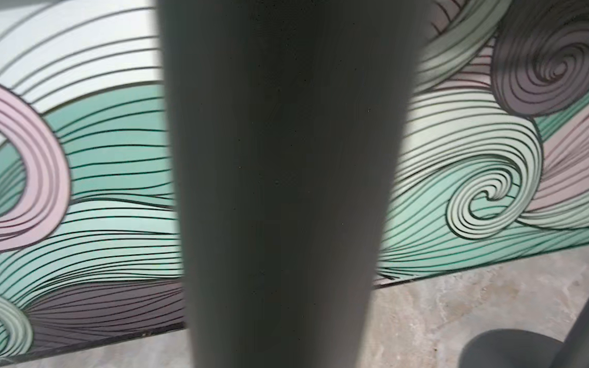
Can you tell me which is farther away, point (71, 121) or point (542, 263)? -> Point (542, 263)
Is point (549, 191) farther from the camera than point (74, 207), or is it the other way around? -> Point (549, 191)
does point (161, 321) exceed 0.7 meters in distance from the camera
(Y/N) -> N
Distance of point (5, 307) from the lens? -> 0.389 meters
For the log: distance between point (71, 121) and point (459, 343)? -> 0.452 meters
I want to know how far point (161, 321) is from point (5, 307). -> 0.190 meters
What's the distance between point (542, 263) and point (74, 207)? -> 0.568 meters
